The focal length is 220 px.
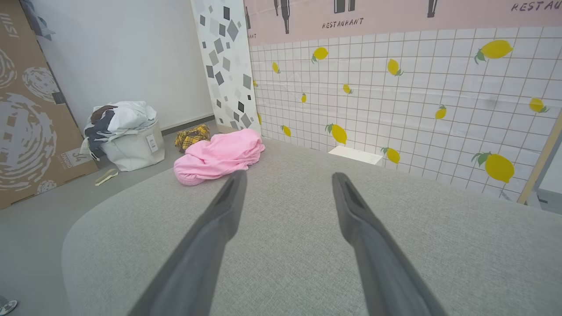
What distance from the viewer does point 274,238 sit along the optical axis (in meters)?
0.294

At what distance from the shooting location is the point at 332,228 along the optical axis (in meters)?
0.298

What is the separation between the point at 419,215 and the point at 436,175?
63.7 cm

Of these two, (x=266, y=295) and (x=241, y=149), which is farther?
(x=241, y=149)

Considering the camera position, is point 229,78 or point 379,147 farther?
point 229,78

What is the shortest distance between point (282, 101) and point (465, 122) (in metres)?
0.806

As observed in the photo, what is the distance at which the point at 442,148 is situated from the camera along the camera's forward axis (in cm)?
77.0

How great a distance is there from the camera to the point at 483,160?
2.293ft

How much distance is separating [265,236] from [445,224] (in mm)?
244

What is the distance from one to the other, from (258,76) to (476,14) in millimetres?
957

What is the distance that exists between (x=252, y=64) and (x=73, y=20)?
0.961 meters

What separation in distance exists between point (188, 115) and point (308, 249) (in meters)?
1.776

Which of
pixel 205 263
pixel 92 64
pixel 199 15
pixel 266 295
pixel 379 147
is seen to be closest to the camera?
pixel 205 263

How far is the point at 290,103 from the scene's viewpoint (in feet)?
3.856

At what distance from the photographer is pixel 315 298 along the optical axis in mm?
221

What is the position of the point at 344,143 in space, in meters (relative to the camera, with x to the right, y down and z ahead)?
(0.303, -0.063, 1.042)

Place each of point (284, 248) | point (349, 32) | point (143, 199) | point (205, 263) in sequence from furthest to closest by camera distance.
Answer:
point (349, 32) > point (143, 199) > point (284, 248) > point (205, 263)

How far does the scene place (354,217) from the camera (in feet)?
0.270

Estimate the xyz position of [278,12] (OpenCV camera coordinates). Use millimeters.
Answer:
(-14, -671, 1005)

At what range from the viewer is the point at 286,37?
1.033 meters

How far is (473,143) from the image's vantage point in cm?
70.1

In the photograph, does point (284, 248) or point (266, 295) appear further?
point (284, 248)

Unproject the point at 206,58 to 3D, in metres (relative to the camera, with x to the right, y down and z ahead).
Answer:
(-0.532, -0.695, 1.529)
